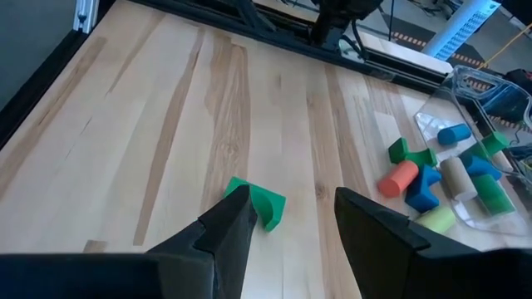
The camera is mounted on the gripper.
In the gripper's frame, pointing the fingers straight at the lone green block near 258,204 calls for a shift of 0.024 meters left and 0.096 meters down.
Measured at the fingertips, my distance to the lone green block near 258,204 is 0.179 meters.
